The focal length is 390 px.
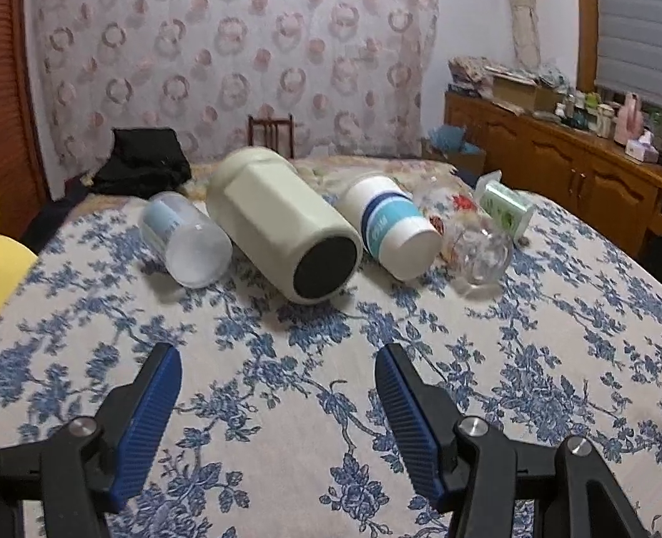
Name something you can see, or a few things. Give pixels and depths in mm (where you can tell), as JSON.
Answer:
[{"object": "large pale green tumbler", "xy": [283, 224], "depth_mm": 255}, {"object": "small clear plastic cup", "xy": [187, 237]}, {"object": "green-printed mug", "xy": [505, 206], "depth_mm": 374}, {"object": "flowered glass", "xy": [477, 249]}]

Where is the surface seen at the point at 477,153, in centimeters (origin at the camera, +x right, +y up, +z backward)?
(77.3, 58.0, -182.9)

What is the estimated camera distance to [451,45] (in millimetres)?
1964

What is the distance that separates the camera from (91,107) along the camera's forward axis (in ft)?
5.36

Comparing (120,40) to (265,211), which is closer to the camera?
(265,211)

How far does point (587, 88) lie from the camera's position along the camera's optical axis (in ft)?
4.90

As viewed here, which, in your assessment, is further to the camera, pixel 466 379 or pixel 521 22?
pixel 521 22

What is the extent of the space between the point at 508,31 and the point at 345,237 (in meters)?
2.49

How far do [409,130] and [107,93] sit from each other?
172.6 centimetres

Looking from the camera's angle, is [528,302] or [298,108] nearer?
[528,302]

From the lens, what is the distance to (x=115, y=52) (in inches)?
59.99

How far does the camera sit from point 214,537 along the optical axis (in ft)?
0.44

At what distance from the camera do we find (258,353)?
0.24 meters

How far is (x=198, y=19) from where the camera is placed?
1.57 m

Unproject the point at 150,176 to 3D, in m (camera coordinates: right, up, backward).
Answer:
(-0.544, 0.280, -1.050)

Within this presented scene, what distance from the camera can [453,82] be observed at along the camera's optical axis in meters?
2.09

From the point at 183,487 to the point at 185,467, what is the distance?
0.01 metres

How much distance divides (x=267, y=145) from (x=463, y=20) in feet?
4.72
